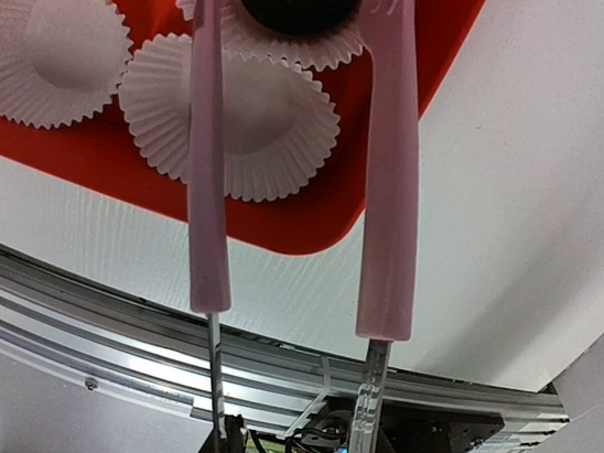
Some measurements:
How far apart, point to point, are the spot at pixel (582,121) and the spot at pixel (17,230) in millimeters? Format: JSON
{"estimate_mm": 336}
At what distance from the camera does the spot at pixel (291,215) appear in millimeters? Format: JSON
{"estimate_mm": 148}
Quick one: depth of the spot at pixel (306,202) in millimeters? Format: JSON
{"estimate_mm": 152}
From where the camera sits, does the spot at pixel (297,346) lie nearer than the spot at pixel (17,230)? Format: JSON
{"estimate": false}
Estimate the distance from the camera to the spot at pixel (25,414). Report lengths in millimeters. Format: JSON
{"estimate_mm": 304}
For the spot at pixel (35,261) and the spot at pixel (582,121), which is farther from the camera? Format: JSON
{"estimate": "spot at pixel (35,261)"}
